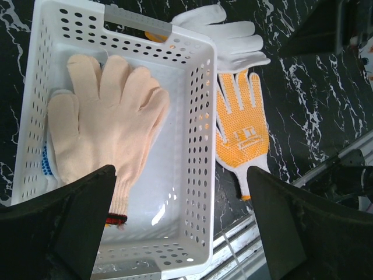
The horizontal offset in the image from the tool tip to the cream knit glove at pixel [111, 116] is 91 mm to the left.
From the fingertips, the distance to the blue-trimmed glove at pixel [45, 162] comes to 211 mm.
